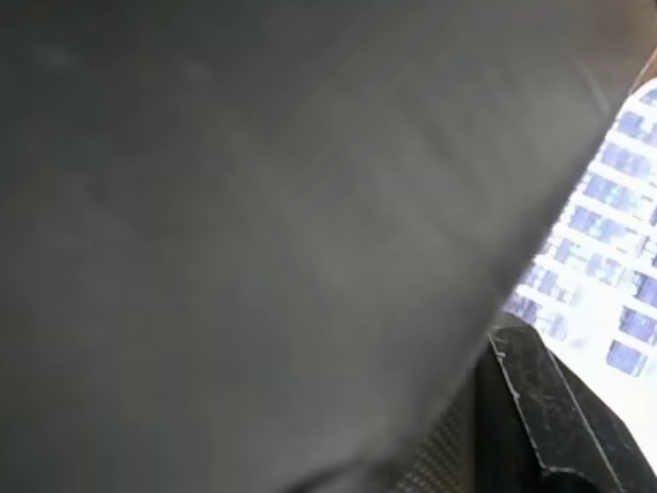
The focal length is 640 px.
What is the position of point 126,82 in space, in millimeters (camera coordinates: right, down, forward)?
(-23, -19, 76)

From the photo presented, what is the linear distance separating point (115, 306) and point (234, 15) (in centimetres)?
4.2

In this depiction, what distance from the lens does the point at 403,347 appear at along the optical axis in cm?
8.5

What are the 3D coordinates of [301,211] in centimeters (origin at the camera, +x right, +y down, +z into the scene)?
(-0.3, -0.4, 8.5)

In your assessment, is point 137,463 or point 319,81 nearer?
point 137,463

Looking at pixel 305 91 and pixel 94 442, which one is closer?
pixel 94 442

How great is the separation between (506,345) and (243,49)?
5.2 centimetres

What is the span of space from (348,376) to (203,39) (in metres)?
0.046

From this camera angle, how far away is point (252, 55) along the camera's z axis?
0.281 feet

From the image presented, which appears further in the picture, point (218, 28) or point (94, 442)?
point (218, 28)

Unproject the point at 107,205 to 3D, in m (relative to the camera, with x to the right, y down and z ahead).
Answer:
(-0.024, -0.004, 0.071)

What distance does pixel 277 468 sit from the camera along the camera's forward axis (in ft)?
0.222

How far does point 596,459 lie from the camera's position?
2.49 inches

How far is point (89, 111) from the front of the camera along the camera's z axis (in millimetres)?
73

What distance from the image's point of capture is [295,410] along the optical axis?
74mm

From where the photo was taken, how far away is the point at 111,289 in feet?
0.224

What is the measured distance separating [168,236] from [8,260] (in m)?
0.017

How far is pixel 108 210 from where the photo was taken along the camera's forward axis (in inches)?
2.78

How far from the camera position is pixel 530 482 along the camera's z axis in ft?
0.214

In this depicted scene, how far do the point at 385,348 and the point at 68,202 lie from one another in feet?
0.139
